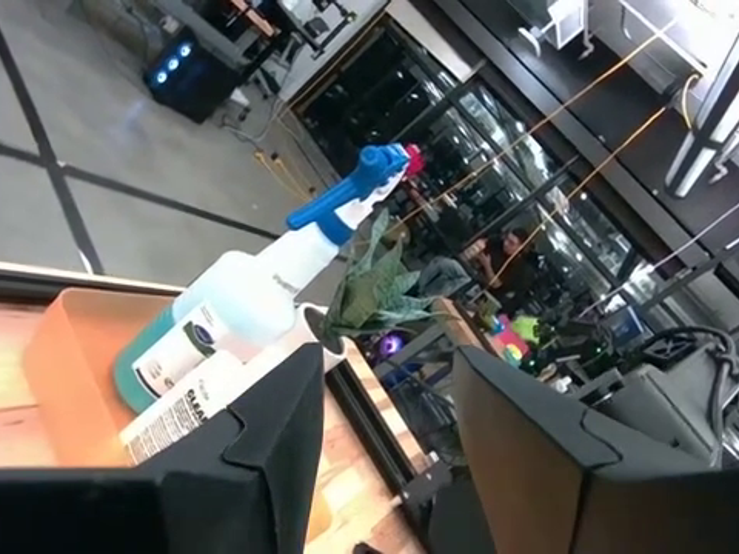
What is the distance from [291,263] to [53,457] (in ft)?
0.734

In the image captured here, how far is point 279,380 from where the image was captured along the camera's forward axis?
0.083 m

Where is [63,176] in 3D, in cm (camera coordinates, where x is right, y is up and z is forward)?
(-128.0, 42.2, 202.5)

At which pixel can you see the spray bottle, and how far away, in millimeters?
(257,290), 396 millimeters

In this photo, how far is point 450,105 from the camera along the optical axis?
4632 mm

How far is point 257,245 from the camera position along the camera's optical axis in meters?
3.157

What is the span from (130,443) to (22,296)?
0.584 ft

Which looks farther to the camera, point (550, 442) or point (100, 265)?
point (100, 265)

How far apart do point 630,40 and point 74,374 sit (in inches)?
184.84

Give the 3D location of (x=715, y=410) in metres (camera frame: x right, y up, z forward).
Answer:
(0.241, -0.093, 0.355)

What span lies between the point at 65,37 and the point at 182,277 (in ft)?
5.985

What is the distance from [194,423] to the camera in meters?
0.321

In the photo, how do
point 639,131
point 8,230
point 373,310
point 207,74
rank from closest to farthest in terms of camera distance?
point 373,310 < point 8,230 < point 207,74 < point 639,131

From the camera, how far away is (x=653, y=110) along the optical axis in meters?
4.079

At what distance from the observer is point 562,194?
423.9cm

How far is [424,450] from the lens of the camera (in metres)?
0.889

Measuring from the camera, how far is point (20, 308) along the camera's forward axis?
1.332 feet
